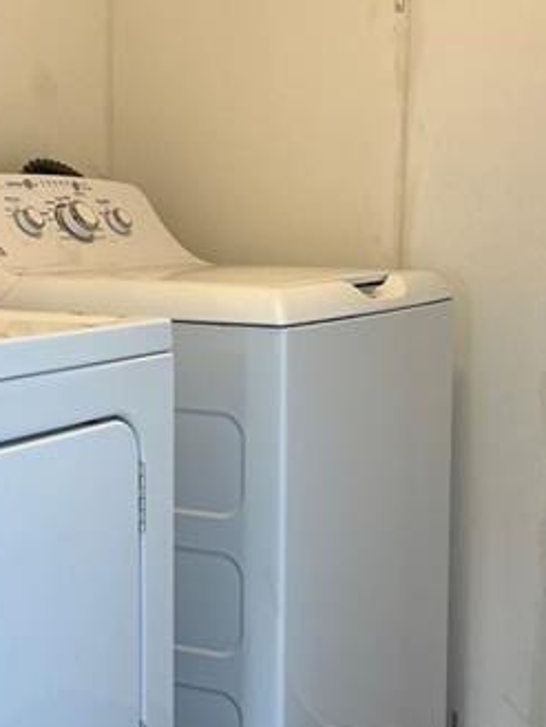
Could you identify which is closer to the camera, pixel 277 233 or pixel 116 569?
pixel 116 569

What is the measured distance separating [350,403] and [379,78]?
844mm

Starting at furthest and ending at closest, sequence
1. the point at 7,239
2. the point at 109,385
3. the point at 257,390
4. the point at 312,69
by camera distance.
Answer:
the point at 312,69
the point at 7,239
the point at 257,390
the point at 109,385

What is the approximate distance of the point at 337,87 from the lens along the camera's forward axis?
2463 mm

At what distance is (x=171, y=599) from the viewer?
1.47 m

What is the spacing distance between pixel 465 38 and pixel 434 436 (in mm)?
753

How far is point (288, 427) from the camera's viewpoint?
66.1 inches

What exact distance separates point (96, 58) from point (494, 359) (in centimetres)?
105

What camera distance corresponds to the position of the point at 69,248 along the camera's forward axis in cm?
211

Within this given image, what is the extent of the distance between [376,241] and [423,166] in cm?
17

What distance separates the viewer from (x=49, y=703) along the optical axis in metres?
1.27

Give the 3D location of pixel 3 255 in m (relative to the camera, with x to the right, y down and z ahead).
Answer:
(-0.42, -0.17, 1.94)

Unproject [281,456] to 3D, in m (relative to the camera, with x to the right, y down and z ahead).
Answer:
(0.01, 0.12, 1.68)

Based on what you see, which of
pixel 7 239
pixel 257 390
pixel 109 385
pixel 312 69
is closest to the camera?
pixel 109 385

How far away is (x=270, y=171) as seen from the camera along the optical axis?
8.33 feet

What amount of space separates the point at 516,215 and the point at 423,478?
54 centimetres

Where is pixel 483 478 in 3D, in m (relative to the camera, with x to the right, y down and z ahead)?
(0.40, 0.22, 2.40)

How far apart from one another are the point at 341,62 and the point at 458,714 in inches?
50.5

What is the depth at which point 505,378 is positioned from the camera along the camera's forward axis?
93.0 inches

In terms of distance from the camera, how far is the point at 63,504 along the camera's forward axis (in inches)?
50.3

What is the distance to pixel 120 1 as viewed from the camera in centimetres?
267

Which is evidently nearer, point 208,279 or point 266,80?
point 208,279
